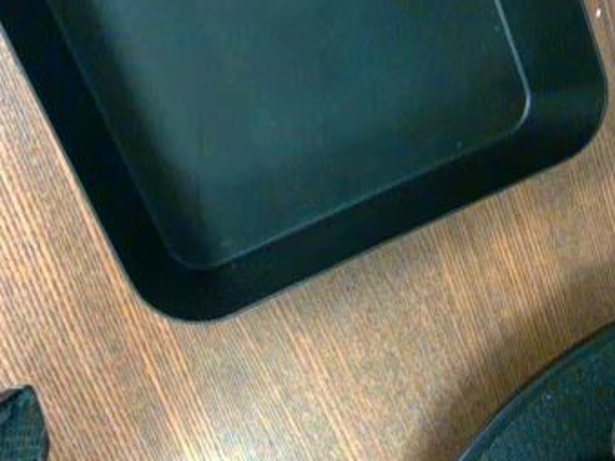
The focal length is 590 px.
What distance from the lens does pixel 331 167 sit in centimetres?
24.5

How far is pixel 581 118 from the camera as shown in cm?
22.7

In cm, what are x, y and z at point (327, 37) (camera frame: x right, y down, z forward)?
(0.8, -7.8, 23.6)

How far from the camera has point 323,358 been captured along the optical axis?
0.262m

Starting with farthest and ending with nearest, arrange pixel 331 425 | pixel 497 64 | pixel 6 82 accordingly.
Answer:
pixel 331 425
pixel 497 64
pixel 6 82

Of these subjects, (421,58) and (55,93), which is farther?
(421,58)

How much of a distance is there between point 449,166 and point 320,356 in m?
0.100

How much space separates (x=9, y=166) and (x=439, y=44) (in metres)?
0.178

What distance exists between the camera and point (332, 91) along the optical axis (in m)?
0.240

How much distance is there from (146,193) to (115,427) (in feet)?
0.329

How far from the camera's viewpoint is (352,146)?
9.64 inches

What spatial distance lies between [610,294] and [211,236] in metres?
0.189

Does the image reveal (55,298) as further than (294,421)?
No

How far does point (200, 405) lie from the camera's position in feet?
0.846

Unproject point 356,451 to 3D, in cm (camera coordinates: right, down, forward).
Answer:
(2.3, 10.0, 27.2)

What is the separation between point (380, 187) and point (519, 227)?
0.227ft

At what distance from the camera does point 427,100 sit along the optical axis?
246 millimetres

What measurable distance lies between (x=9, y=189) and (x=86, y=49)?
6.2 cm

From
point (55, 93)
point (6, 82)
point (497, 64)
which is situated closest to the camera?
point (55, 93)

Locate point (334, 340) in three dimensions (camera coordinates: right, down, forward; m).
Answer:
(0.012, 0.048, 0.261)

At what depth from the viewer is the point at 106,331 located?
0.810 feet

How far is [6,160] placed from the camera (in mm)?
230
